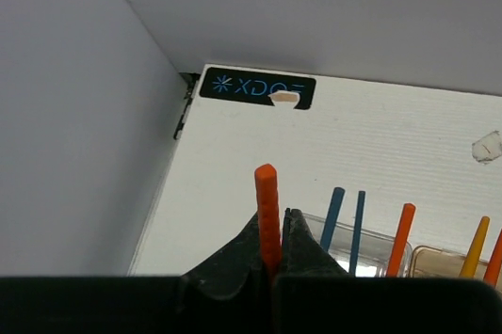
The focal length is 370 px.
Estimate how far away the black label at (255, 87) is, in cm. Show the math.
Real span ≈ 10.9 cm
Endpoints: (204, 81), (313, 94)
Span in the image = sqrt((313 - 204)^2 + (94 - 81)^2) = 110 px
Distance = focal length * real span / span in the image = 370 * 10.9 / 110 = 36.7 cm
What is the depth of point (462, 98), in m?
0.320
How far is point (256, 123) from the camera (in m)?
0.338
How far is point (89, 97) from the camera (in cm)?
28.3
